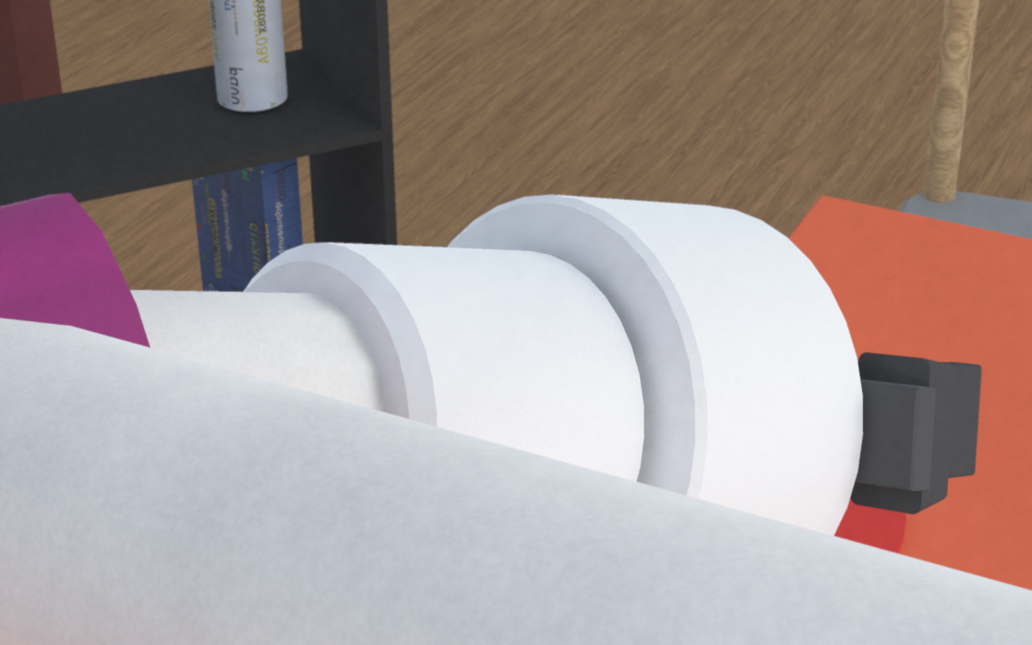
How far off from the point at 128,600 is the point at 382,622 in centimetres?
3.5

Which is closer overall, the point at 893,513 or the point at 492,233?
the point at 492,233

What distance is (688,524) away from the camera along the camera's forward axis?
0.182m

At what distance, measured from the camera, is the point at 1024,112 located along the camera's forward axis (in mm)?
2974

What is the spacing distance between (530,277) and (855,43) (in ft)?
9.723

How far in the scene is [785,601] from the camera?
16.9 cm

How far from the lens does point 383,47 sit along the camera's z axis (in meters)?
1.425

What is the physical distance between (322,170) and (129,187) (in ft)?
0.834

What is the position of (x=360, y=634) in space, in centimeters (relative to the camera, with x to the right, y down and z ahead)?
(-1.5, 3.0, 18.7)

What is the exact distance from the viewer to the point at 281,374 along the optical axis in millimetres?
291

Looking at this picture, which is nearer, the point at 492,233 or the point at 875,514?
the point at 492,233

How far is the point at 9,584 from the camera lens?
220 millimetres

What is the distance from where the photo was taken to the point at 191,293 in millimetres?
297

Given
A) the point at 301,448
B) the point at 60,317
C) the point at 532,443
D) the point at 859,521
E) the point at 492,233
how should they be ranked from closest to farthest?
the point at 301,448, the point at 60,317, the point at 532,443, the point at 492,233, the point at 859,521

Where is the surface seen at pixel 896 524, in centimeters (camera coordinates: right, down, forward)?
(12.9, 6.8, 66.5)

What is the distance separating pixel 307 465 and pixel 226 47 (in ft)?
4.204

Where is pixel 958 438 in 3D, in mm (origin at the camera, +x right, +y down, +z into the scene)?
(88, 23, 391)

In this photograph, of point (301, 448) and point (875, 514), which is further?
point (875, 514)

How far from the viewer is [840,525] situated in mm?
665

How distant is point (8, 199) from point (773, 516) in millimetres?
1100

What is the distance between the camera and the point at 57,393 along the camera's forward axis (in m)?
0.227

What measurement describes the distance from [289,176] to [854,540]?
0.937 metres

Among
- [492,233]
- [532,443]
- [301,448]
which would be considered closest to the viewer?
[301,448]
